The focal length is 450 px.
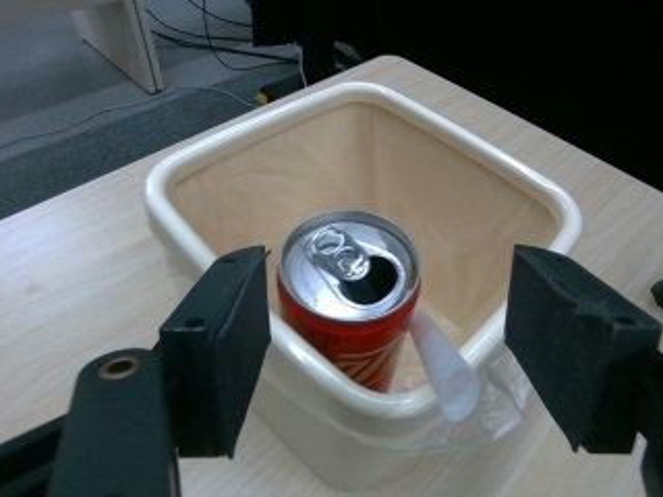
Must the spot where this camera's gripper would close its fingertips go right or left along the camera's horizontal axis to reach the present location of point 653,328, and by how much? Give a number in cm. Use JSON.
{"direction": "right", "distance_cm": 3.2}

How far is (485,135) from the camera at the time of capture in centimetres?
49.5

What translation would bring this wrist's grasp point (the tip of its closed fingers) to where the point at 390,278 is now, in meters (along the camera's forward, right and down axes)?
(0.057, 0.007, 0.004)

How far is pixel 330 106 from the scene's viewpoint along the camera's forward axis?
10.24 inches

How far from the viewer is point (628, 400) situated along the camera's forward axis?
68 millimetres

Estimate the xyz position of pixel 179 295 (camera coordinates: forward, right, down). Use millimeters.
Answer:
(338, -112, 34)

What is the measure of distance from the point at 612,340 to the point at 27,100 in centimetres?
190.5

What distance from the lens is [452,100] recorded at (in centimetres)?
53.8

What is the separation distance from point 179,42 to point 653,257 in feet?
6.344

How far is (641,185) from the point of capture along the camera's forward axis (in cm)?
45.2

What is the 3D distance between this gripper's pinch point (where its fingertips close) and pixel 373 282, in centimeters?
5.6

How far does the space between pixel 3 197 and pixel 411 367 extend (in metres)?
1.371

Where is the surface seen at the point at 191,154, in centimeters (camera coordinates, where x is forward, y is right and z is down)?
(21.0, -6.4, -4.3)

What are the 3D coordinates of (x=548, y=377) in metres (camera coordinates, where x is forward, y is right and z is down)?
(0.084, 0.042, 0.025)

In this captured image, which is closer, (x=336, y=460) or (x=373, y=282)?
(x=373, y=282)

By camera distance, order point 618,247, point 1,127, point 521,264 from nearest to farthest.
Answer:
point 521,264, point 618,247, point 1,127

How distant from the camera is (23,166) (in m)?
1.352

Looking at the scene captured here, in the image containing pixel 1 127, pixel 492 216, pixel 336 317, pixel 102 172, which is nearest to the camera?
pixel 336 317

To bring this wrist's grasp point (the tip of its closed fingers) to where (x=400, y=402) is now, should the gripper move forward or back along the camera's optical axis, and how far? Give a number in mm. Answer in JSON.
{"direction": "forward", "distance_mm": 29}

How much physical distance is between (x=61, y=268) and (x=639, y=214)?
20.29 inches

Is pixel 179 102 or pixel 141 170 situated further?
pixel 179 102

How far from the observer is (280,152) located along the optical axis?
0.255m

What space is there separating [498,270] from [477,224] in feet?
0.100

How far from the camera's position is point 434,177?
0.875 feet

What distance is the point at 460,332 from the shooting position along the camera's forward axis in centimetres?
31.3

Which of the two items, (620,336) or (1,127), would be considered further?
(1,127)
